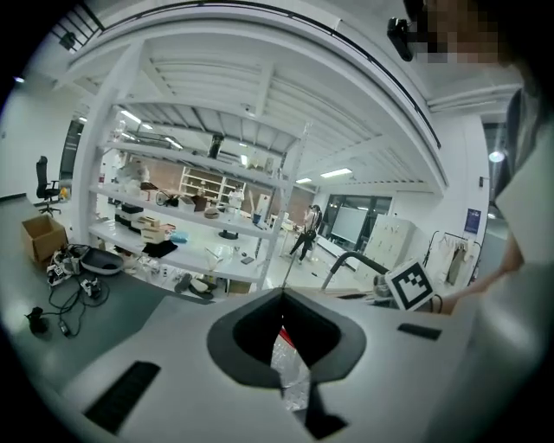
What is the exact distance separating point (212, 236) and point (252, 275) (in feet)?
8.102

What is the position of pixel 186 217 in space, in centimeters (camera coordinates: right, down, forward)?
(-70.1, -4.7, 86.0)

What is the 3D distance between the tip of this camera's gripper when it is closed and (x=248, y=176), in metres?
0.909

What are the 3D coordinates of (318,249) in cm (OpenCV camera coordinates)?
(156.8, 104.9, 514.6)

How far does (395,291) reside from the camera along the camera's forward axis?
138mm

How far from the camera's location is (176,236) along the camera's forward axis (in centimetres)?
117.2

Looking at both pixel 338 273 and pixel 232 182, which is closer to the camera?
pixel 338 273

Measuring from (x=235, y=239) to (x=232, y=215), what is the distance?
7.981 feet

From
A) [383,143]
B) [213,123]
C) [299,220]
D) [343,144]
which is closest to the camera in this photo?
[213,123]

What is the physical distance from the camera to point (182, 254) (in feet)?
3.309

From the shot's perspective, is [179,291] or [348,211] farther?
[348,211]

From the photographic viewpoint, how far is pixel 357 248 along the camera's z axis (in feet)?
13.495

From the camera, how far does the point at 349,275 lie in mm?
3248

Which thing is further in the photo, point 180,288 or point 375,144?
point 375,144

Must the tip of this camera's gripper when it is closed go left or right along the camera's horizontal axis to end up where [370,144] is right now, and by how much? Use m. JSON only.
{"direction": "right", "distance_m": 1.579}

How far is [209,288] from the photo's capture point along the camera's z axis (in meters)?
1.200

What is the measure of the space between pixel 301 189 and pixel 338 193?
1556mm

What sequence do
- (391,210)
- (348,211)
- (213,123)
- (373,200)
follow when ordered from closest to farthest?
(213,123)
(391,210)
(373,200)
(348,211)

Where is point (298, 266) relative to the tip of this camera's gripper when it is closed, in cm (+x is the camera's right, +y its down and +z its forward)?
(42.2, 96.2, 293.4)

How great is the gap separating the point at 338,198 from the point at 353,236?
180.5cm

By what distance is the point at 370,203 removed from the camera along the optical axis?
3897 mm

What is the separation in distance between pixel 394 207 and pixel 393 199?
23.1 cm

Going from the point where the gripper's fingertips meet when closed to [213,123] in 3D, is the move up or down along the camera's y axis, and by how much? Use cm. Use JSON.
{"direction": "up", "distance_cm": 103.7}

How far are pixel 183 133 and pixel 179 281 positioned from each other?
478.2 centimetres

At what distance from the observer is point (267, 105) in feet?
5.888

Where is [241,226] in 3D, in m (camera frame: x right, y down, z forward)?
(-0.304, 0.019, 0.993)

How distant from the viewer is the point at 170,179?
4.521m
